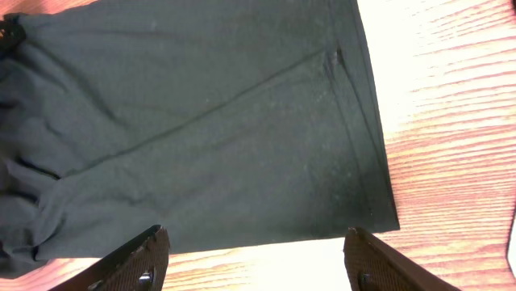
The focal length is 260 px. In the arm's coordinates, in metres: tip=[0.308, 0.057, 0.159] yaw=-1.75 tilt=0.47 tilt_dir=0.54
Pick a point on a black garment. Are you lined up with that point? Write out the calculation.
Black garment: pixel (190, 121)
Where the gripper would land: (311, 167)
Gap right in the image ≈ -0.138 m
Gap up in the image ≈ 0.043 m
Image right, in the arm's axes = (cos(yaw), sin(yaw)) = (cos(-1.75), sin(-1.75)) = (-0.178, -0.984)
Image up, in the arm's axes = (-sin(yaw), cos(yaw)) = (0.984, -0.178)
Move = gap right * image right + gap up * image up = -0.138 * (-0.178, -0.984) + 0.043 * (0.984, -0.178) = (0.067, 0.128) m
Target = tip + move = (0.308, 0.057) + (0.067, 0.128) = (0.375, 0.185) m
Distance to move = sqrt(0.067^2 + 0.128^2) = 0.144 m
Lined up (within 0.02 m)? 0.144 >= 0.02, so no
